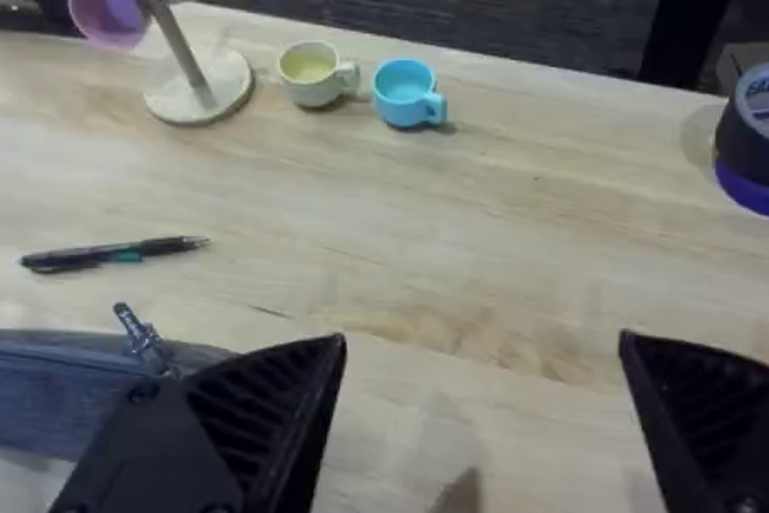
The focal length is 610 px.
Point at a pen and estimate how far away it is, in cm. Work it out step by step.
Pixel: (74, 259)
Opposite edges: (22, 265), (208, 242)
Size in the image = √((208 − 22)² + (265 − 242)²) = 187 px
Physical size ≈ 14.4 cm
Distance = focal length × physical size ÷ size in the image = 610 × 14.4 ÷ 187 = 47.0 cm
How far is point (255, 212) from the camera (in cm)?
52.1
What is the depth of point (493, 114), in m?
0.569
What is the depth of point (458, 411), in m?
0.439
